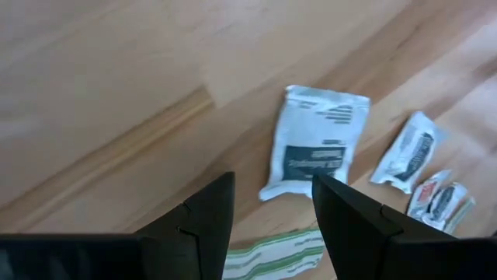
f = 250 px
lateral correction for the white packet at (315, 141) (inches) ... right 0.7
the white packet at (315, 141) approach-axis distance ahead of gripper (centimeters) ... 0.6
